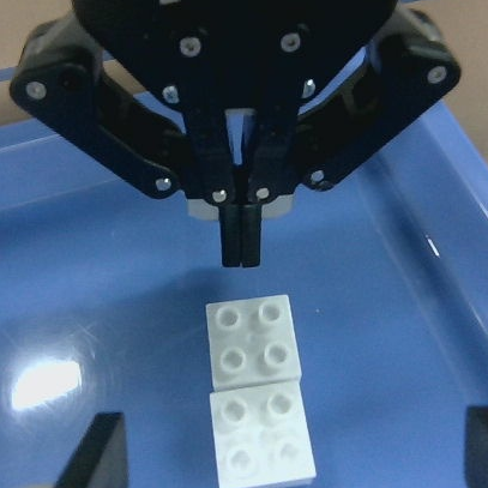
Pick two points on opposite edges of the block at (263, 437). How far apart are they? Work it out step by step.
True span ≈ 3.2 cm
Edge pixels: (215, 445), (307, 430)
Apparent span = √((307 - 215)² + (445 - 430)²) = 93 px
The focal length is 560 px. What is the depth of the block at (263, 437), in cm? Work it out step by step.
Depth = focal length · true span / apparent span = 560 · 3.2 / 93 = 19.3 cm
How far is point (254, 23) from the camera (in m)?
0.133
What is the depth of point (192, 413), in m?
0.215
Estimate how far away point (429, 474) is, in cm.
20.3
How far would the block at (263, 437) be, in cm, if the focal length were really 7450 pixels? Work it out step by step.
Depth = focal length · true span / apparent span = 7450 · 3.2 / 93 = 256.3 cm
